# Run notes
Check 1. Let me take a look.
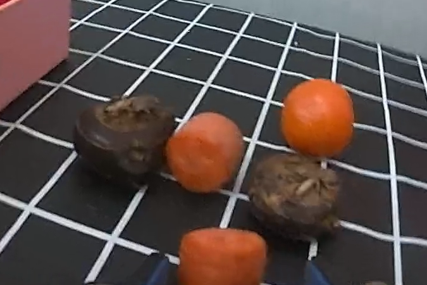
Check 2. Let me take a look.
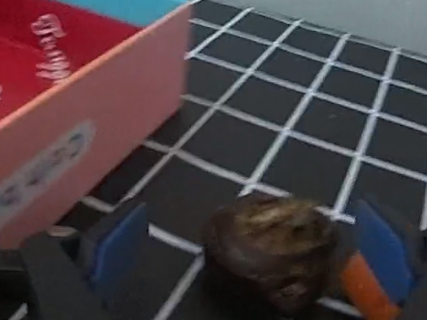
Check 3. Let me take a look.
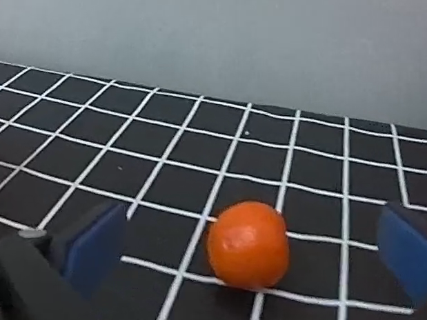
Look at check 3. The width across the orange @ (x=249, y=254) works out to four centimetres.
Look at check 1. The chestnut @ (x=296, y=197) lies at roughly nineteen centimetres from the camera.
